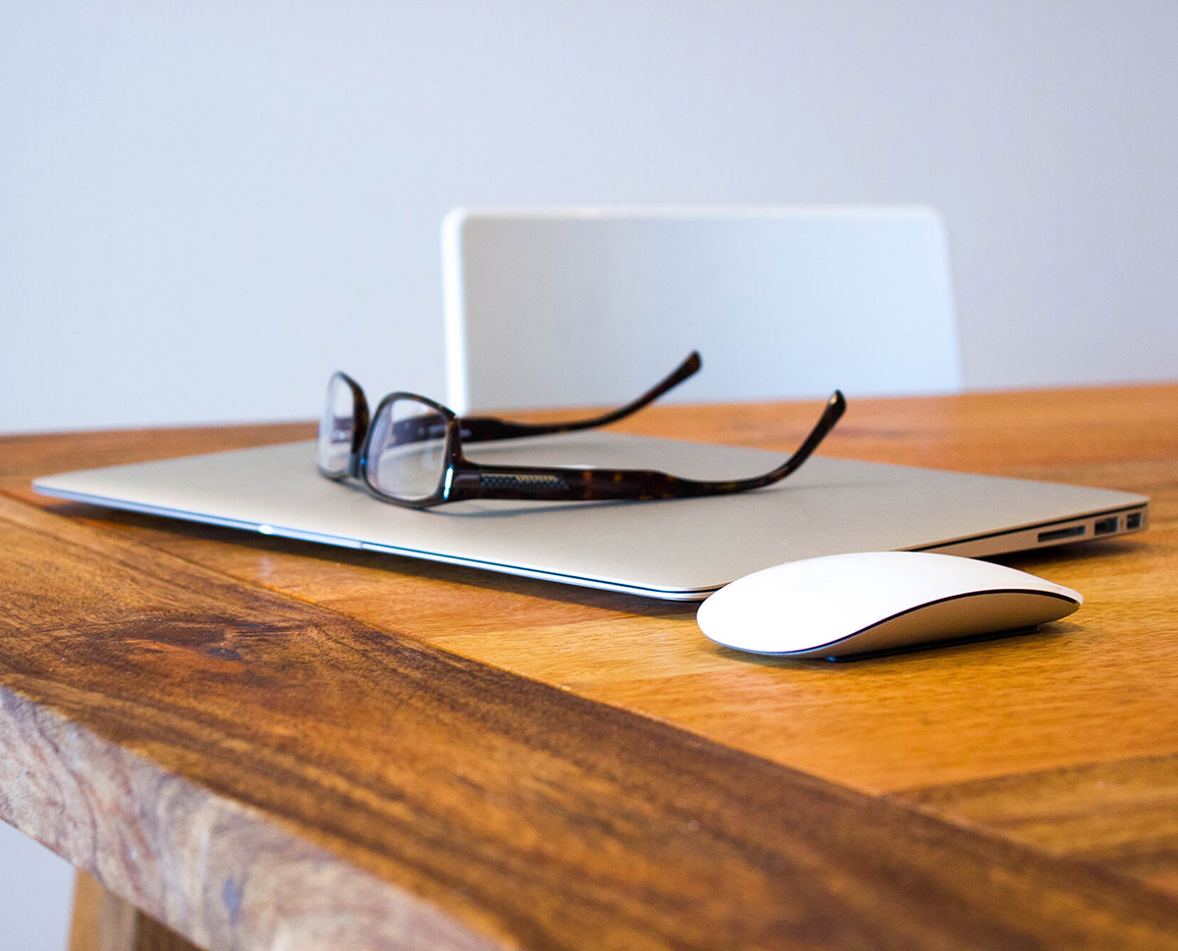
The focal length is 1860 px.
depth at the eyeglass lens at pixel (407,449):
0.627 m
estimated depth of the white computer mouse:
0.476 m
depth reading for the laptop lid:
0.576 m
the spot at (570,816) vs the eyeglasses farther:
The eyeglasses
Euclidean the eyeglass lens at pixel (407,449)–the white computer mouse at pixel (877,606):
0.206 m
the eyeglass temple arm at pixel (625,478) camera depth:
0.613 m
